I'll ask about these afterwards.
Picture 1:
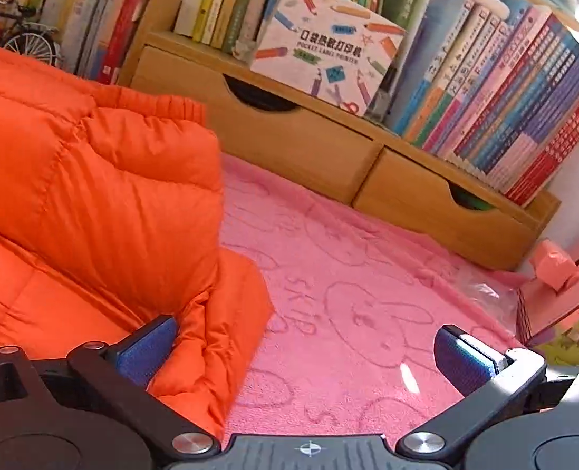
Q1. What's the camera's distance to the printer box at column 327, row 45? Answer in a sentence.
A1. The printer box at column 327, row 45 has a depth from the camera of 32.2 cm.

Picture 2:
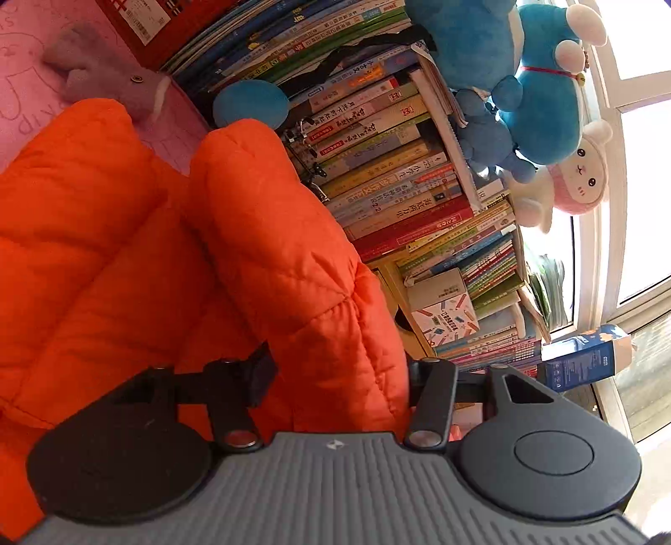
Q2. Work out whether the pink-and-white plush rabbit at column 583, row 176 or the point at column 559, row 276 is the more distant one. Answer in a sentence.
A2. When the pink-and-white plush rabbit at column 583, row 176 and the point at column 559, row 276 are compared by camera distance, the farther is the point at column 559, row 276.

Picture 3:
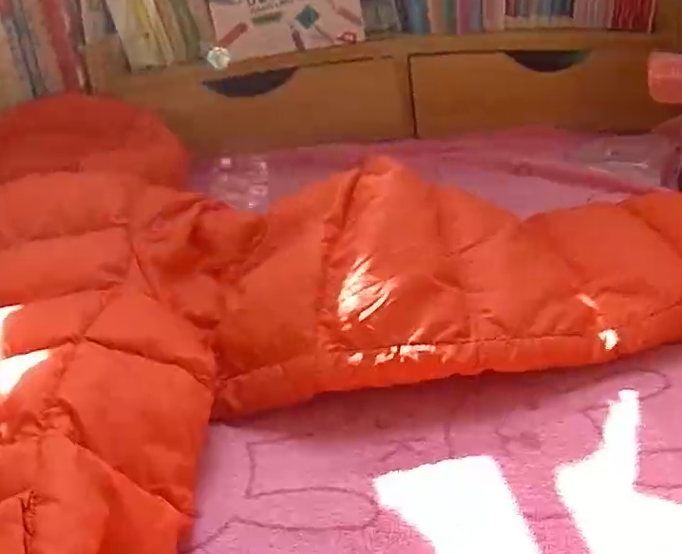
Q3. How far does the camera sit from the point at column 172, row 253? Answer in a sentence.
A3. Seen from the camera, the point at column 172, row 253 lies at a depth of 34.8 cm.

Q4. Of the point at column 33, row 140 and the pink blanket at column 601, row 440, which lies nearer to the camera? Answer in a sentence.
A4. From the camera's viewpoint, the closer of the point at column 33, row 140 and the pink blanket at column 601, row 440 is the pink blanket at column 601, row 440.

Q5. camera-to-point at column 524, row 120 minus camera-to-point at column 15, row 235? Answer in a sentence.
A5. The additional distance from the camera to the point at column 524, row 120, beyond the point at column 15, row 235, is 20.2 cm.

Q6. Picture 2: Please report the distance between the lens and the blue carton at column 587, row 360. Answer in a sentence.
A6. Measured from the camera, the blue carton at column 587, row 360 is 57.7 cm away.

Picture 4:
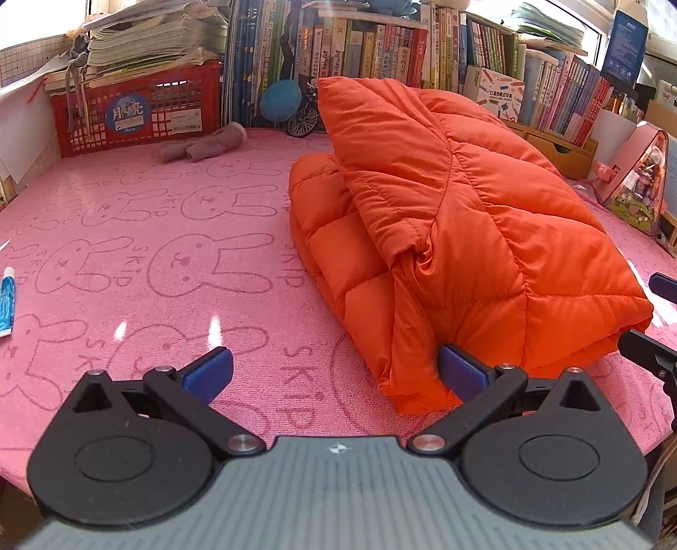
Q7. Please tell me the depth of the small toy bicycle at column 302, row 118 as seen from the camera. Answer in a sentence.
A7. Relative to the camera, the small toy bicycle at column 302, row 118 sits at a depth of 50.4 cm.

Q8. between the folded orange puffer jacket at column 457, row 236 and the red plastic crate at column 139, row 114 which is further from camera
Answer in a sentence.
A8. Of the folded orange puffer jacket at column 457, row 236 and the red plastic crate at column 139, row 114, the one sitting further away is the red plastic crate.

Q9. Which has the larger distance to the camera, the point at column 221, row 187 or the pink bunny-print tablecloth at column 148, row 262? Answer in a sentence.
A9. Of the point at column 221, row 187 and the pink bunny-print tablecloth at column 148, row 262, the more distant from the viewpoint is the point at column 221, row 187.

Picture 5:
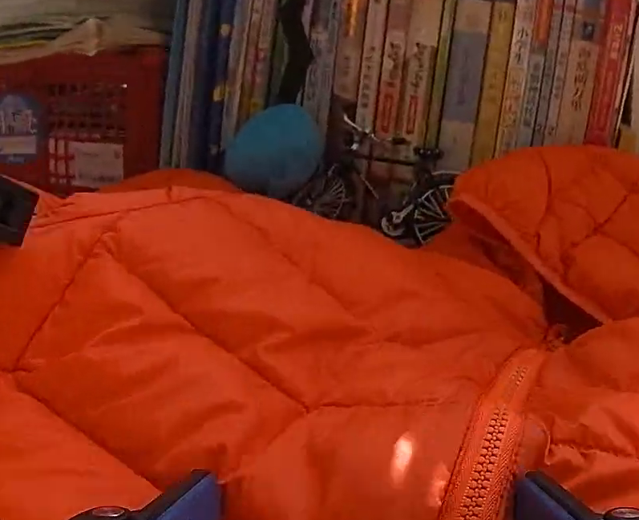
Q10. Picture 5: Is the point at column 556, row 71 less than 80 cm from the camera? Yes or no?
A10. yes

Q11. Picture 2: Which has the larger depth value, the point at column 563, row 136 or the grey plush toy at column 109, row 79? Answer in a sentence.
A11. Of the point at column 563, row 136 and the grey plush toy at column 109, row 79, the camera is farther from the point at column 563, row 136.

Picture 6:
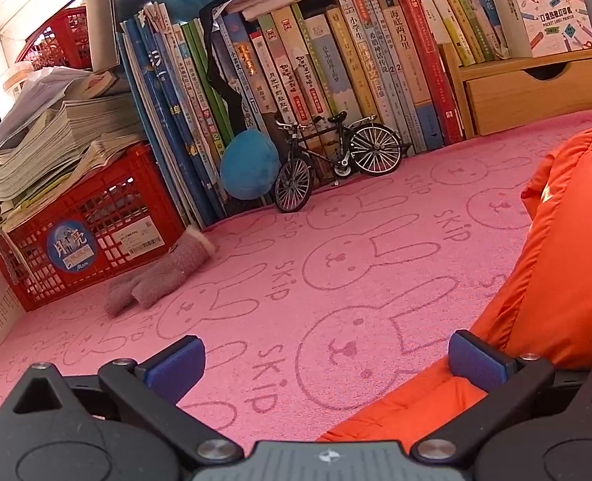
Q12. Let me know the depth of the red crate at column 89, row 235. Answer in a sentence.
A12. Relative to the camera, the red crate at column 89, row 235 sits at a depth of 46.8 cm.

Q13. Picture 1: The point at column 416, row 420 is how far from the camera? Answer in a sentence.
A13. The camera sees the point at column 416, row 420 at a depth of 19.4 cm.

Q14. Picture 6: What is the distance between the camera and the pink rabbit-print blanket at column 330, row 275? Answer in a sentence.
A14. From the look of it, the pink rabbit-print blanket at column 330, row 275 is 27.3 cm from the camera.

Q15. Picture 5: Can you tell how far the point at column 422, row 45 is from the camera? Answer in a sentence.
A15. Relative to the camera, the point at column 422, row 45 sits at a depth of 45.3 cm.

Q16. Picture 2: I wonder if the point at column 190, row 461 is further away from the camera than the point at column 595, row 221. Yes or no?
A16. no

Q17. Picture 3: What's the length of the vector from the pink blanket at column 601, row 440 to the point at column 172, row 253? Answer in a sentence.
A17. As the crow flies, the pink blanket at column 601, row 440 to the point at column 172, row 253 is 21.8 cm.

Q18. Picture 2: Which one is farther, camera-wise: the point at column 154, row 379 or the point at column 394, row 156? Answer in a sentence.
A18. Of the two, the point at column 154, row 379 and the point at column 394, row 156, the farther is the point at column 394, row 156.

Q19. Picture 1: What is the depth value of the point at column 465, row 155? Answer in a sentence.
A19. Measured from the camera, the point at column 465, row 155 is 42.6 cm away.

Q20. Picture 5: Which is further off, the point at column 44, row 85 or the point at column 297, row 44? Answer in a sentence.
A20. In terms of distance to the camera, between the point at column 44, row 85 and the point at column 297, row 44 the larger belongs to the point at column 44, row 85.

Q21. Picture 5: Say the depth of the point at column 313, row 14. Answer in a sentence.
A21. The distance from the camera to the point at column 313, row 14 is 45.9 cm.

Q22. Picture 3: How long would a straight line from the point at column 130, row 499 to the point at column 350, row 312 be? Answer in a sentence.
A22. As the crow flies, the point at column 130, row 499 to the point at column 350, row 312 is 11.4 cm.

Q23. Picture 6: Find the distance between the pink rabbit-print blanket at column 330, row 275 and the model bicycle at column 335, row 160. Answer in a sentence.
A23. Measured point to point, the pink rabbit-print blanket at column 330, row 275 and the model bicycle at column 335, row 160 are 20.1 cm apart.

